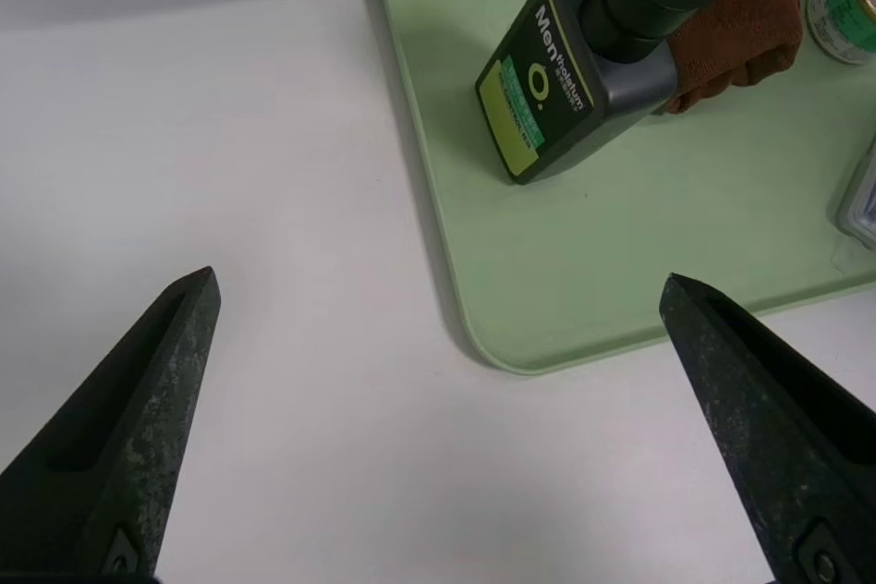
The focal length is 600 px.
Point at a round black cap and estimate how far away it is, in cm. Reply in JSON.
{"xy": [640, 2], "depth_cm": 19.1}
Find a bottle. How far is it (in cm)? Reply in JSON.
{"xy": [579, 76], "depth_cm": 22.7}
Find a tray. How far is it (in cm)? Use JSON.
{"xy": [702, 199], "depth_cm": 33.7}
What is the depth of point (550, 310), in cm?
31.5
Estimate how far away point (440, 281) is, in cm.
31.0
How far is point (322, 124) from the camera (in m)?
0.309
